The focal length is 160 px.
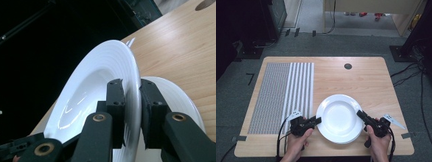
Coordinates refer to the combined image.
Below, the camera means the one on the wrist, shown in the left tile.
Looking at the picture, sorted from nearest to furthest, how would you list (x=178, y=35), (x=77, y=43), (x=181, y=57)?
(x=181, y=57), (x=178, y=35), (x=77, y=43)

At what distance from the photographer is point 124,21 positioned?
1509 mm

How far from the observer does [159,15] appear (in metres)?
1.911

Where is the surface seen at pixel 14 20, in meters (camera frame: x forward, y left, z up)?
(1.184, 0.669, 0.435)

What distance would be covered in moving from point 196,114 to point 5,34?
132.7 centimetres

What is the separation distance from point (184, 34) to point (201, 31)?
0.119 feet

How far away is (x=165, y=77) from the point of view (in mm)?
254

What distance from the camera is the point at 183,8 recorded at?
413 mm

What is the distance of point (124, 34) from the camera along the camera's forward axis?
61.14 inches

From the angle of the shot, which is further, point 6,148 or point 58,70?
point 58,70

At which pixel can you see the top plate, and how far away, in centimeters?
(90, 79), 20.8 centimeters

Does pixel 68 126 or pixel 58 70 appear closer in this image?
pixel 68 126

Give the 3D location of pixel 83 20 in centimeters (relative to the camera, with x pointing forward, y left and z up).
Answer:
(146.9, 22.5, 55.0)

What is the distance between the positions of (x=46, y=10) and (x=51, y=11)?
0.201 feet

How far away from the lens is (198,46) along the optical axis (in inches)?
9.90

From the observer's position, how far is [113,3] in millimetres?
1435

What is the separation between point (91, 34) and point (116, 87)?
150.4 centimetres

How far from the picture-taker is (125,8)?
1482 mm
